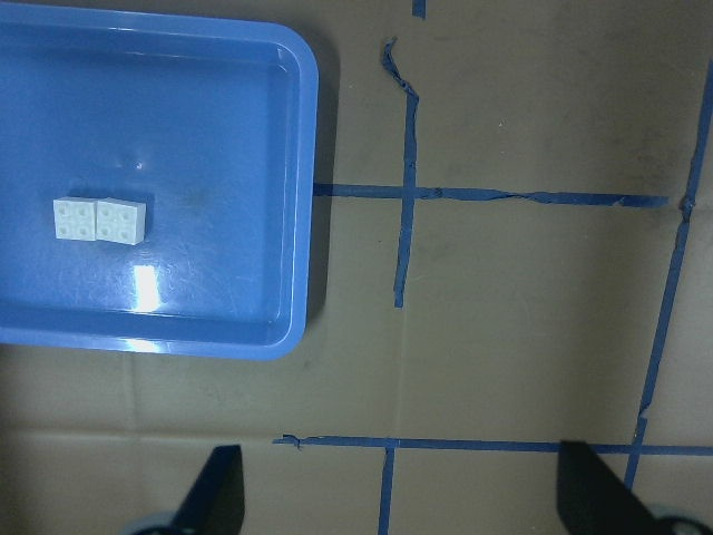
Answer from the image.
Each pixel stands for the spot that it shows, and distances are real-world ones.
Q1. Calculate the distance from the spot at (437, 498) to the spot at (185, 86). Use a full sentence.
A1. From the spot at (437, 498) to the spot at (185, 86) it is 444 millimetres.

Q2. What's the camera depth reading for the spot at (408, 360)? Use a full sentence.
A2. Relative to the camera, the spot at (408, 360) sits at a depth of 472 millimetres.

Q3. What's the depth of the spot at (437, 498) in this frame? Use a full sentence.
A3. The spot at (437, 498) is at a depth of 512 millimetres.

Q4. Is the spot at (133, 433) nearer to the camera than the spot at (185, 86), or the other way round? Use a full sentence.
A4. Between the spot at (185, 86) and the spot at (133, 433), the one more in the foreground is the spot at (185, 86).

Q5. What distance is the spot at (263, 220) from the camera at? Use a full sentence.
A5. In this image, the depth of the spot at (263, 220) is roughly 436 millimetres.

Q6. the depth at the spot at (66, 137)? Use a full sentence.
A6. The range from the camera to the spot at (66, 137) is 417 millimetres.

